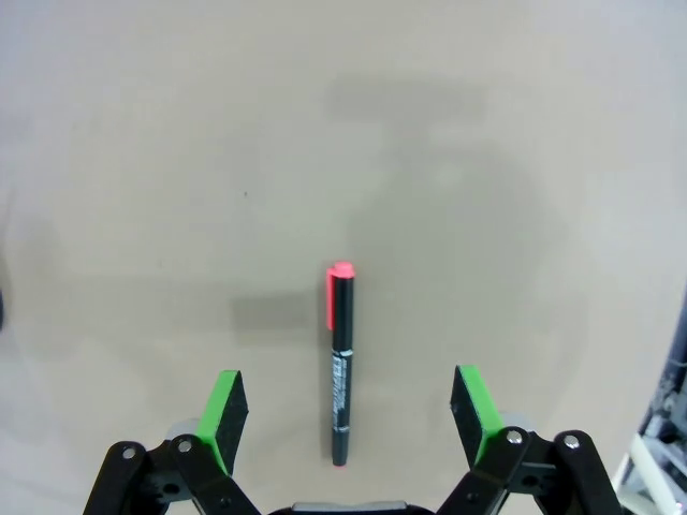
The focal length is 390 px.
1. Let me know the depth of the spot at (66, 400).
about 8.5 in
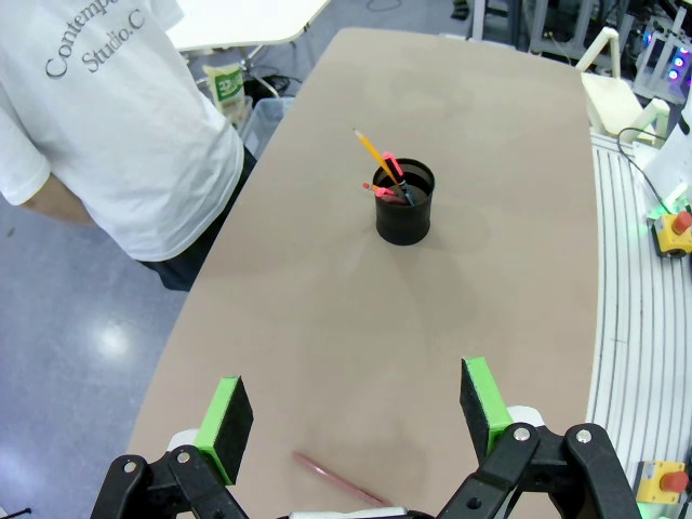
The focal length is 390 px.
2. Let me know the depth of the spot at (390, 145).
about 26.2 in
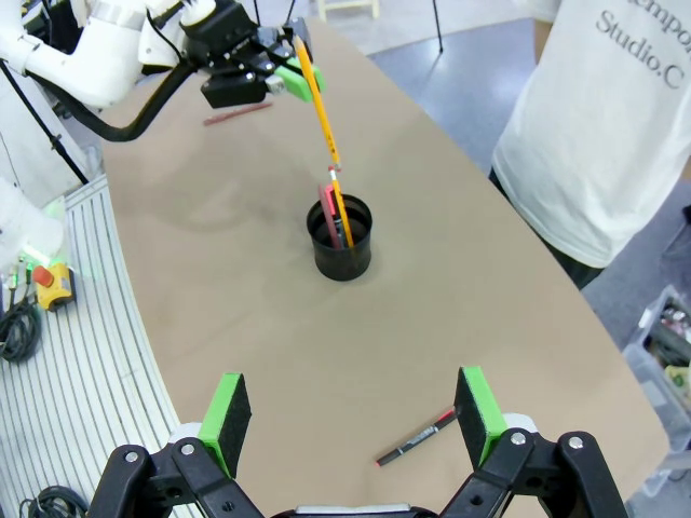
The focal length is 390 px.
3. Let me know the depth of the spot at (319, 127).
about 27.0 in
